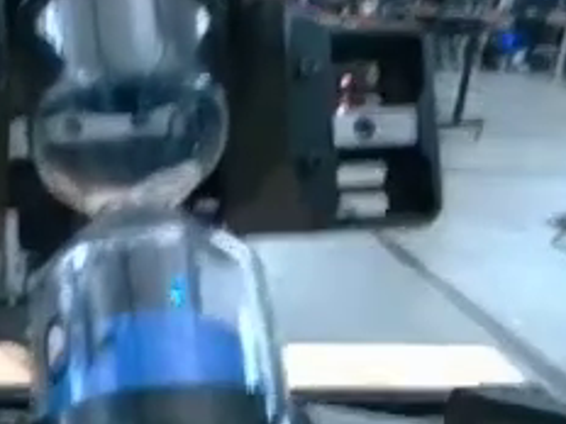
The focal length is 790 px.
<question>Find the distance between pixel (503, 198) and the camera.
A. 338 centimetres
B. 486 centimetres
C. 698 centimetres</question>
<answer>B</answer>
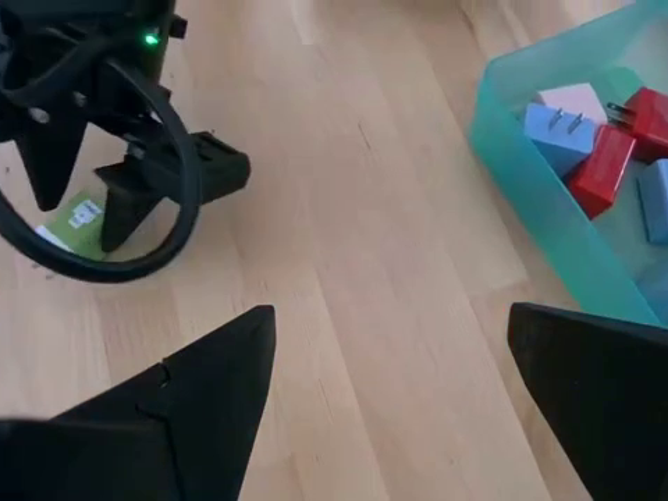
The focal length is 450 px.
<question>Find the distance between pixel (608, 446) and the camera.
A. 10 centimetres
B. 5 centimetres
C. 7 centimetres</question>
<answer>C</answer>
